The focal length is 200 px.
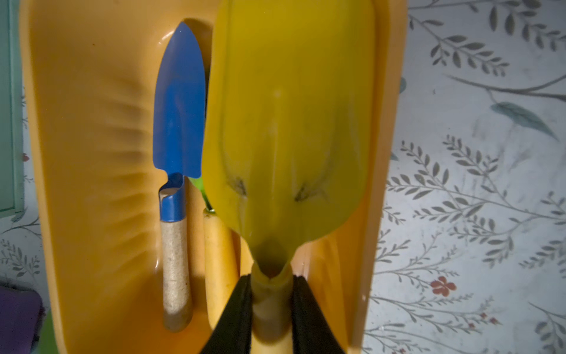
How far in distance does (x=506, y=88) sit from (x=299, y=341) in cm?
17.2

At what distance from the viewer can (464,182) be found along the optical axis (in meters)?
0.129

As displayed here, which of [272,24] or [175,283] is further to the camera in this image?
[175,283]

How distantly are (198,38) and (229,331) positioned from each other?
0.158 metres

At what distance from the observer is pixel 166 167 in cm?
14.0

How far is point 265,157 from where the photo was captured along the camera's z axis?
0.067m

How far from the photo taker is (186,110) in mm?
130

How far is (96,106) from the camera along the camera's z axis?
12.7cm

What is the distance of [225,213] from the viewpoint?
75mm

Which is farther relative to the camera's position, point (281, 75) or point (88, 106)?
point (88, 106)

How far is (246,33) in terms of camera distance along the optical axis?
0.073 m

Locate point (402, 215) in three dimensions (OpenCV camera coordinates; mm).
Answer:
(89, 27, 137)

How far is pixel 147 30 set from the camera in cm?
13.6

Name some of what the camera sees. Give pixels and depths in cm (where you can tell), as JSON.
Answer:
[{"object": "storage box", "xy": [76, 123], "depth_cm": 11.8}, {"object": "yellow shovel", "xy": [288, 123]}]

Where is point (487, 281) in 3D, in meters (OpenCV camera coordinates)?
(0.145, 0.068, 0.135)

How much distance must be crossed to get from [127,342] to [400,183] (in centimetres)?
21.4

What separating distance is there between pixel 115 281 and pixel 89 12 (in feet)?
0.524

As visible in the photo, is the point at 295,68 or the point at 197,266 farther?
the point at 197,266
